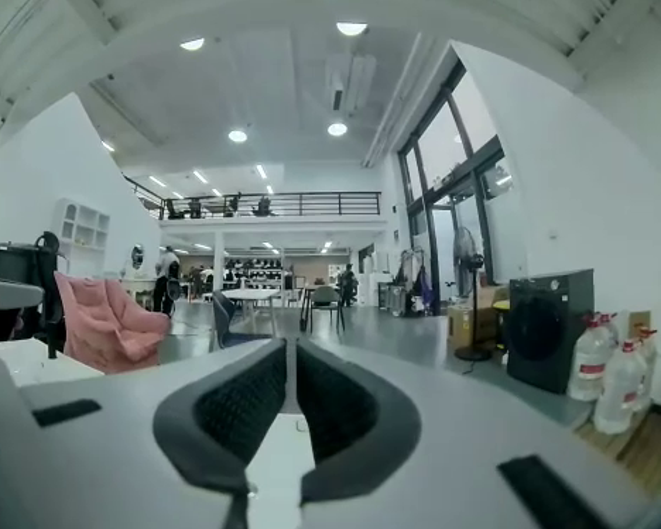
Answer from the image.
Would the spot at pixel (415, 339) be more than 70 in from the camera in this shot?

yes

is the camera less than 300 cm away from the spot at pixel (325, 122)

no

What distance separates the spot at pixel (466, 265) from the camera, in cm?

about 222.8 cm

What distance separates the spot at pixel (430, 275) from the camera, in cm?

about 447.5 cm

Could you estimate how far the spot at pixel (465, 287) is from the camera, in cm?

about 363.7 cm

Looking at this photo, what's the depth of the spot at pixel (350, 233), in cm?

about 658.8 cm

